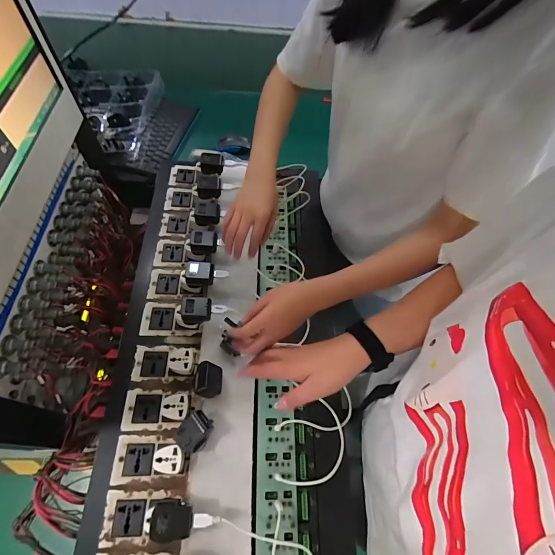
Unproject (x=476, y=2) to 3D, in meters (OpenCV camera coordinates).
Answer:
(0.189, -0.261, 0.309)

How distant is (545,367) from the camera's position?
202 mm

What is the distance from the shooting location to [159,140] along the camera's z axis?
33.86 inches

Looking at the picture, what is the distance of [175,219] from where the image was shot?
2.282 feet

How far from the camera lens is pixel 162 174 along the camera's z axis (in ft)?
2.454

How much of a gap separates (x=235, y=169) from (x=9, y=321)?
1.648ft

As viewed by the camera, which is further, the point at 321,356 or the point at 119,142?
the point at 119,142

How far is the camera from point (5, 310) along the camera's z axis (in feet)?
1.586

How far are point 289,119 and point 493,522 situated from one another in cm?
63.9

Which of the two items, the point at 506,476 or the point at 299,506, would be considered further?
the point at 299,506

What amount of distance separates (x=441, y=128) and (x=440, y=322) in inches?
8.35

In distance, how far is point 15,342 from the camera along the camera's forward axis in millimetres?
492

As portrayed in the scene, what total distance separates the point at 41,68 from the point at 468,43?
23.39 inches

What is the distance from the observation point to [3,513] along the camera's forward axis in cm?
116.9

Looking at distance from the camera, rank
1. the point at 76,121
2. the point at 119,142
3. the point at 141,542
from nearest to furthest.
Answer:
the point at 141,542
the point at 76,121
the point at 119,142

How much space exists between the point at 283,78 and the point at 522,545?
635 mm

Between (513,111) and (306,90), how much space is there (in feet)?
1.214

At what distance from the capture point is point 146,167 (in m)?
0.812

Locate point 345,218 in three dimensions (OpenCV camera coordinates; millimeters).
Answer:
(138, -119, 659)

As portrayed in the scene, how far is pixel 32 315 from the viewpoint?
0.532m

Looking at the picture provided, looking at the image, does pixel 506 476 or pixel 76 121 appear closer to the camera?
pixel 506 476

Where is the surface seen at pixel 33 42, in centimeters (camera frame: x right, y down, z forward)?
(-35.8, -34.5, 47.6)

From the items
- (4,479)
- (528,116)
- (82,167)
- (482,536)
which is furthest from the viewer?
(4,479)
